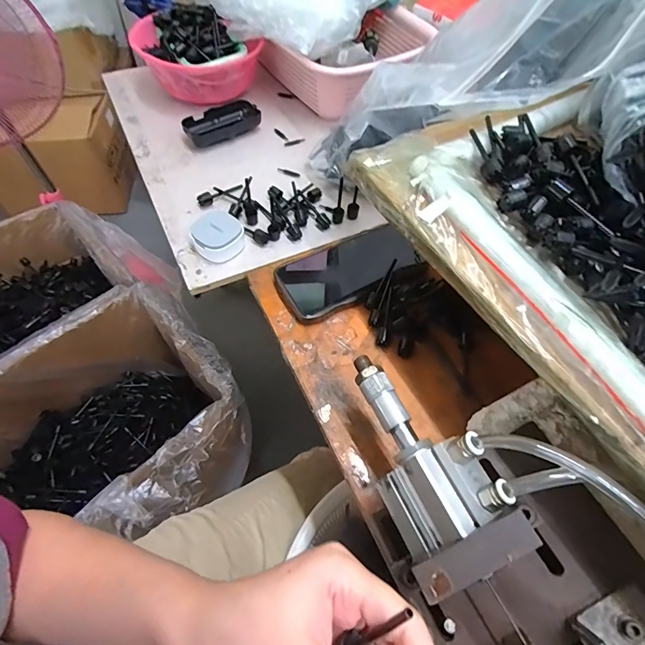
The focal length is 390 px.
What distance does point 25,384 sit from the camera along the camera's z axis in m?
0.691

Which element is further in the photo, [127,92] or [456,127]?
[127,92]

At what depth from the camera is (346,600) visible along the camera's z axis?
0.173 metres

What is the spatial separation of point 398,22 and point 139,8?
1.449ft

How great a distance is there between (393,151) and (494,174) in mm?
89

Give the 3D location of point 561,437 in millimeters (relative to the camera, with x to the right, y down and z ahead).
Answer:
(187, 90, 302)

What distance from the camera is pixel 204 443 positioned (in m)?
0.596

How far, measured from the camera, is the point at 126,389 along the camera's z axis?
2.765ft

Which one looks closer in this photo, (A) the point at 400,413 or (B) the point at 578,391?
(B) the point at 578,391

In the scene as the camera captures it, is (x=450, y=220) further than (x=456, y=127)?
No

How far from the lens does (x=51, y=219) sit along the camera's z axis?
85.7 centimetres

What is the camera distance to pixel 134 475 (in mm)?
566

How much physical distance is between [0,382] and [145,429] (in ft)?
0.869

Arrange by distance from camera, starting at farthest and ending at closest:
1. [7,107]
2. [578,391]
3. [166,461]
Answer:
[7,107]
[166,461]
[578,391]

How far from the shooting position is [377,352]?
390mm

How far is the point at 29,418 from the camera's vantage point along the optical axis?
2.445 feet

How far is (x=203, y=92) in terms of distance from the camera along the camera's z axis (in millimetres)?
566

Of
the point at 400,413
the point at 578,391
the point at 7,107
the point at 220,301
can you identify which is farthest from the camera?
the point at 220,301

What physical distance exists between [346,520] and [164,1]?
893 mm

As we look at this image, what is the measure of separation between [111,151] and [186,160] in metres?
1.008

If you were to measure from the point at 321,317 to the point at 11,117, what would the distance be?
0.804m

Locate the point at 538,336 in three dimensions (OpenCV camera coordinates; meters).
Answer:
(0.135, 0.009, 0.241)

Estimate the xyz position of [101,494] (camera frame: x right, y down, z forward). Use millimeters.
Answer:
(-311, 242, 545)
